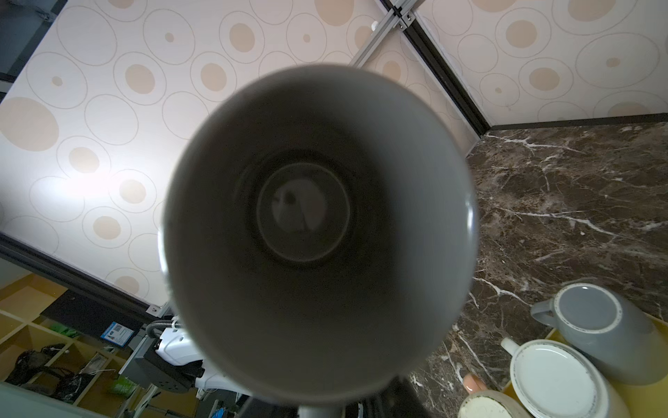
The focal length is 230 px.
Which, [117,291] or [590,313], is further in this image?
[117,291]

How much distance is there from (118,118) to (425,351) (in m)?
0.747

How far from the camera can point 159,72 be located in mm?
542

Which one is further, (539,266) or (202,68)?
(202,68)

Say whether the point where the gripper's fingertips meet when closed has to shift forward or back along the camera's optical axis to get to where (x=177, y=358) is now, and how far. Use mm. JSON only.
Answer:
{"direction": "forward", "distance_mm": 243}

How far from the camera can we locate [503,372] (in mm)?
360

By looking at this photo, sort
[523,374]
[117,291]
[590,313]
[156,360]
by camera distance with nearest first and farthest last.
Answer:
1. [590,313]
2. [523,374]
3. [156,360]
4. [117,291]

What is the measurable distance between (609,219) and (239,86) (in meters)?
0.767

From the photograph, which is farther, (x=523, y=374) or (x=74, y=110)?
(x=74, y=110)

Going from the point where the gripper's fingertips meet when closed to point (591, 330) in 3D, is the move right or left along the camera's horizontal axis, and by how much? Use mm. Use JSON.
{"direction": "right", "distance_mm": 268}

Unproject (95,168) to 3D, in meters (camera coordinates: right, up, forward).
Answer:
(-0.565, 0.083, 0.555)

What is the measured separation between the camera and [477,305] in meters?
0.444

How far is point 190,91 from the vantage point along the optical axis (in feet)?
1.855

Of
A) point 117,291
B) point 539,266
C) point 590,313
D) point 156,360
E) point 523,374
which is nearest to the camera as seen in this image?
point 590,313

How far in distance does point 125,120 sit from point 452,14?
0.799 meters

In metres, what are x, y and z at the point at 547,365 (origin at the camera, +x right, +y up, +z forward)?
(0.244, -0.171, 0.267)

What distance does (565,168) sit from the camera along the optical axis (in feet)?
1.531

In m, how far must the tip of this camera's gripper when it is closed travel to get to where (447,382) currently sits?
0.442

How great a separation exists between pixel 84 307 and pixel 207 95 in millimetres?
695

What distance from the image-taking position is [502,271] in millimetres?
445

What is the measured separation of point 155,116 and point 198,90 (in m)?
0.116

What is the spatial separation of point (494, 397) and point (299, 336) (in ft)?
1.086

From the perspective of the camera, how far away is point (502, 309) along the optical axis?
40.9 cm

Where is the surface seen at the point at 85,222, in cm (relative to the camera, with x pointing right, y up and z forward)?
(-61.2, -3.7, 57.6)

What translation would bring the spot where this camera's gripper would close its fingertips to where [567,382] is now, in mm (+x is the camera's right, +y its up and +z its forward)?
(250, -126, 154)

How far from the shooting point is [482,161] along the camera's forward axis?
0.652 meters

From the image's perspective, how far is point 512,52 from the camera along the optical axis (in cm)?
52.1
